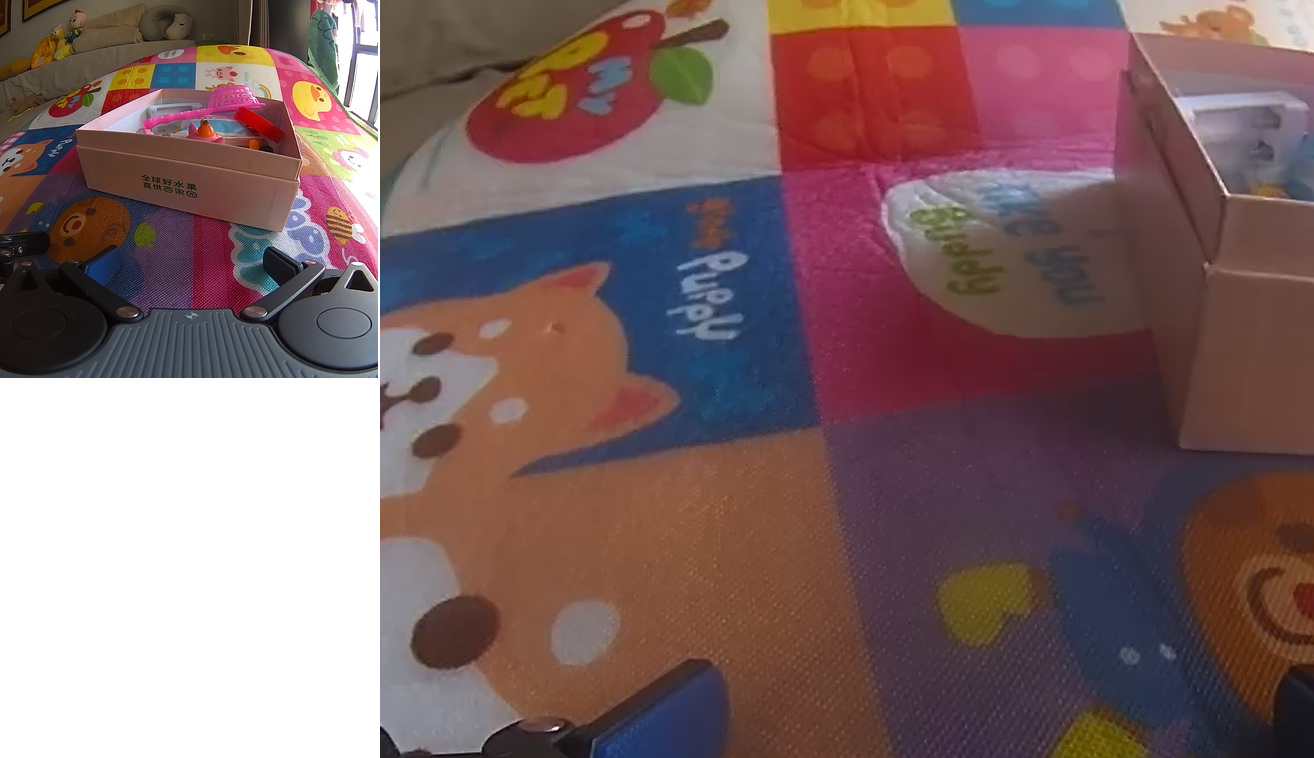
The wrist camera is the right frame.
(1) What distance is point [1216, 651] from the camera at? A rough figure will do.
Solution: Roughly 6 inches
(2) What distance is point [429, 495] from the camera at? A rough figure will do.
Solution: Roughly 9 inches
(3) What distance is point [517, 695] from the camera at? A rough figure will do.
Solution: Roughly 6 inches
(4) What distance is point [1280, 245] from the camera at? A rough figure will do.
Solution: Roughly 7 inches
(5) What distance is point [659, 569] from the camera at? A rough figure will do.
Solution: Roughly 7 inches
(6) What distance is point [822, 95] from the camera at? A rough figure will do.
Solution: Roughly 16 inches
